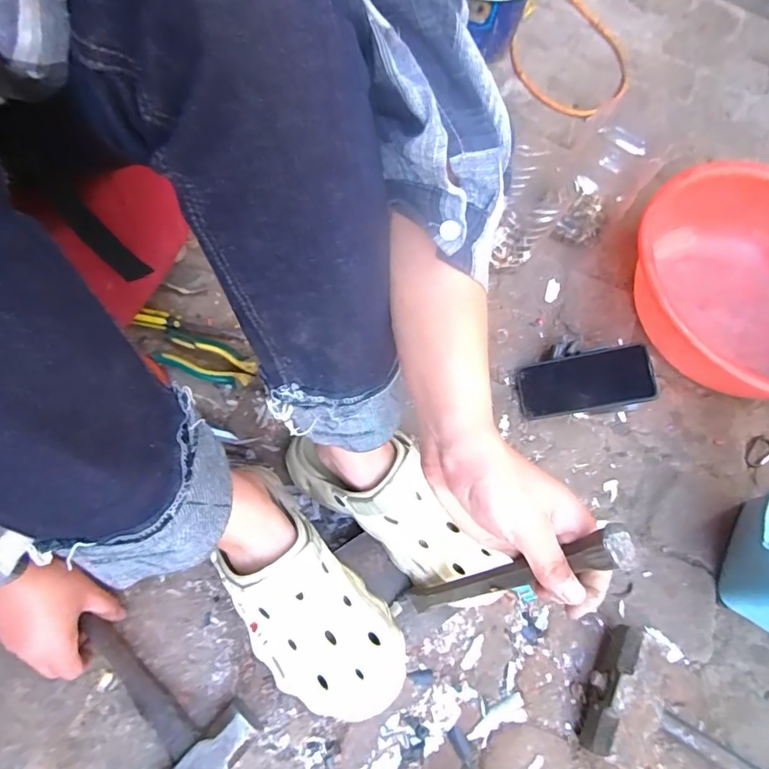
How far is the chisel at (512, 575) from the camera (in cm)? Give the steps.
Edges: (418, 612), (633, 542)
True size: about 17.1 cm
Size in pixels = sqrt((633 - 418)^2 + (612 - 542)^2) = 226 px
Focal length: about 510 px
Depth = focal length * true size / size in pixels = 510 * 17.1 / 226 = 38.6 cm
